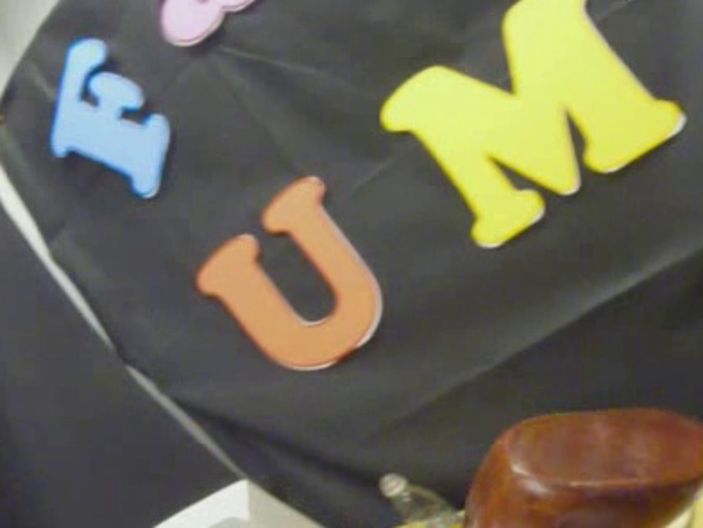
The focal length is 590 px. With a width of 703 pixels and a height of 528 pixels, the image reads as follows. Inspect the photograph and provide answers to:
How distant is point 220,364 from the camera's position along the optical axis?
42.78 inches

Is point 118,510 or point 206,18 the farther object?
point 118,510

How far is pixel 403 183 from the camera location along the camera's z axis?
86.4 centimetres

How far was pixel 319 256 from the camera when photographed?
949 mm

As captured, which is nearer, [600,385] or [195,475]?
[600,385]

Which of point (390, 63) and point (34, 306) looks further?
point (34, 306)

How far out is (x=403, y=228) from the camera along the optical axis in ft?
2.892

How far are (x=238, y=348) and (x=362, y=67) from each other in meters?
0.601

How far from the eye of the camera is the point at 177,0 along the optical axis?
36.29 inches

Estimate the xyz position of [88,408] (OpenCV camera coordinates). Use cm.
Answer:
(-53.0, 30.0, 101.0)

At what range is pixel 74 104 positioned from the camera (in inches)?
40.92

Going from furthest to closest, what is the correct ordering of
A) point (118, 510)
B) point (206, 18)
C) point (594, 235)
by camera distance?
point (118, 510) → point (206, 18) → point (594, 235)

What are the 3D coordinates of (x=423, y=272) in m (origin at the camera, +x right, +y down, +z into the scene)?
(0.110, 0.016, 0.886)

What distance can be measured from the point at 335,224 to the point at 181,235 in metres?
0.305

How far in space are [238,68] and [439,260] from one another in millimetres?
496

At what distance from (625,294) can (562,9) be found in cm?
46.6

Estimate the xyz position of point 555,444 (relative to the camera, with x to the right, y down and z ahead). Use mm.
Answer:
(26, 27, 69)

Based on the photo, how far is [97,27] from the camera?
993mm

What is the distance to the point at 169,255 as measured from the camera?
41.22 inches

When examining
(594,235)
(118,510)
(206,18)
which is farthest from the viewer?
(118,510)

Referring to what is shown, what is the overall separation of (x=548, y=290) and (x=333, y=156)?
0.405 metres

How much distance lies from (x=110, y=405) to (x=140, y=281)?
274mm

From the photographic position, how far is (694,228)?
2.208 feet
